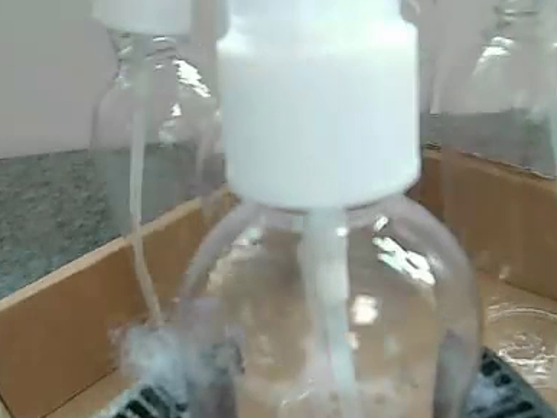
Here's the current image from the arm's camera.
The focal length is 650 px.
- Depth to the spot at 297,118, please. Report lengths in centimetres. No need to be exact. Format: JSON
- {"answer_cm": 7}
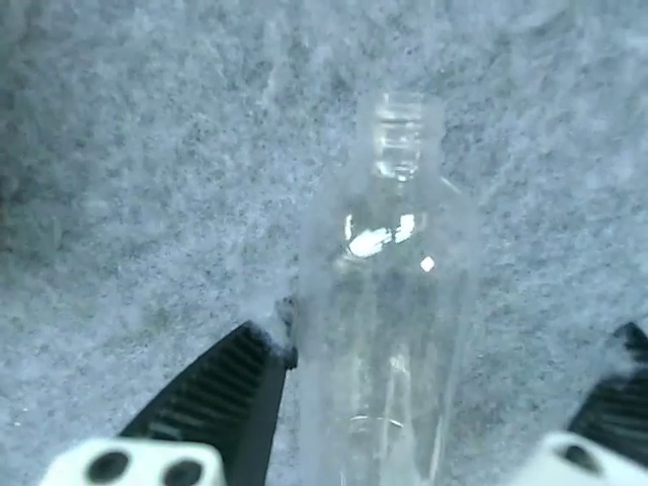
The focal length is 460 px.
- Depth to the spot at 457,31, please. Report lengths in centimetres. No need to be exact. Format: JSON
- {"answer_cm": 10}
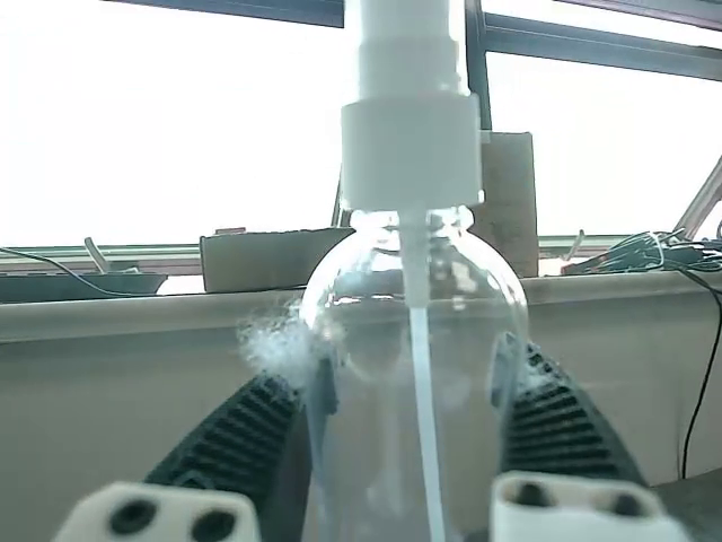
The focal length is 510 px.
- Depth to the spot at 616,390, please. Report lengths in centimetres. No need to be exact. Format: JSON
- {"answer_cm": 62}
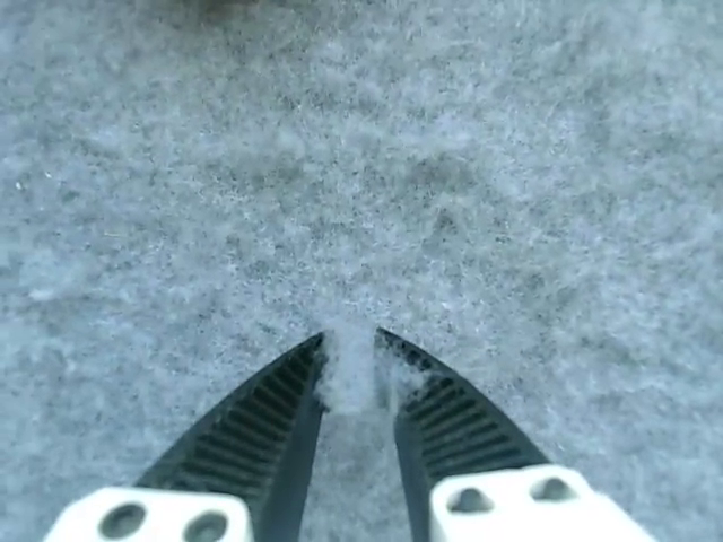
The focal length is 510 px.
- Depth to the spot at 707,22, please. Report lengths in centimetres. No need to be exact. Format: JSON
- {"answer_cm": 14}
